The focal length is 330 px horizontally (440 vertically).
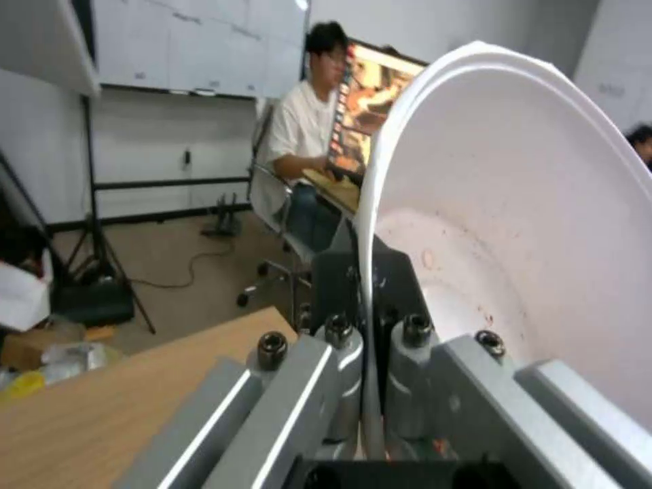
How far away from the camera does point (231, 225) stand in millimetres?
2777

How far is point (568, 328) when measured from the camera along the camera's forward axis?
216mm

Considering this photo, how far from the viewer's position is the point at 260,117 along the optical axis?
6.199 ft

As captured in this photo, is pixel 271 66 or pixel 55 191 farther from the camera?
pixel 271 66

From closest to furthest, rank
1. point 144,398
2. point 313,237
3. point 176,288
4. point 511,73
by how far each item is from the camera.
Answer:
point 511,73 → point 144,398 → point 313,237 → point 176,288

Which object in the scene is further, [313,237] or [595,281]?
[313,237]

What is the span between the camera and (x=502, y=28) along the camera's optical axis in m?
4.186

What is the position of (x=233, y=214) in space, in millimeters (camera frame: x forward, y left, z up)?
(2945, 816, 211)

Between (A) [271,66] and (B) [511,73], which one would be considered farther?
(A) [271,66]

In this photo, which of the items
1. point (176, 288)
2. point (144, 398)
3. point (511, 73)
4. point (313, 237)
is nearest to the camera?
point (511, 73)

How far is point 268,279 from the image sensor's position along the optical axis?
2.345 m

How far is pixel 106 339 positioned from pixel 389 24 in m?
3.046

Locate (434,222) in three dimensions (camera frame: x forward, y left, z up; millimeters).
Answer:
(223, -74, 12)

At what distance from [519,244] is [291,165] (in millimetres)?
1529

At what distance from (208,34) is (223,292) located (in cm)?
135.8

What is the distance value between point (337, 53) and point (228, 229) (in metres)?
1.486

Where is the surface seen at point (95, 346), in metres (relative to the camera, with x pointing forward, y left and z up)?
(1.368, 0.962, -0.318)

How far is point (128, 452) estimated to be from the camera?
43.4cm

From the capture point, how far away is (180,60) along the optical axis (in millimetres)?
2239

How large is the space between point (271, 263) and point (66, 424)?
6.449 feet

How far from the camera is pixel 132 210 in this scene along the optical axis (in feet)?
8.062

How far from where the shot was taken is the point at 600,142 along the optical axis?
191mm

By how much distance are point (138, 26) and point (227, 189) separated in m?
1.110
